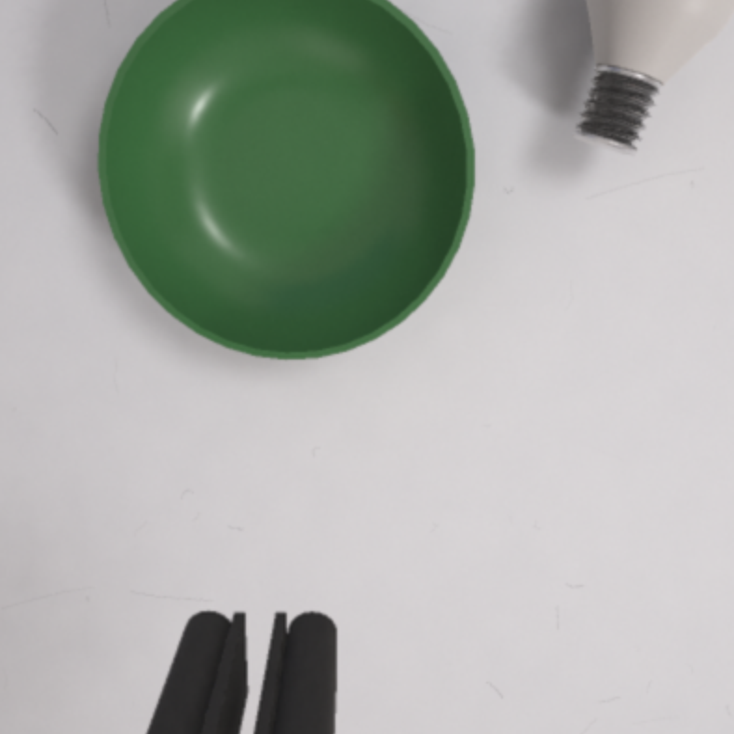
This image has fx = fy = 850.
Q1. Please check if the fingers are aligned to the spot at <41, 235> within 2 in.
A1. no

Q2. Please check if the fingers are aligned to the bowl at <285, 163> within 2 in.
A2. no

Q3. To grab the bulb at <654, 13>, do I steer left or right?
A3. right

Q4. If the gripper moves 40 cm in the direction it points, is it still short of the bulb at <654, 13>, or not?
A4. no

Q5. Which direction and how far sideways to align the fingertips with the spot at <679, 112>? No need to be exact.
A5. right by 0.15 m

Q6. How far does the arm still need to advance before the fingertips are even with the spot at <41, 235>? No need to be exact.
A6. 0.22 m

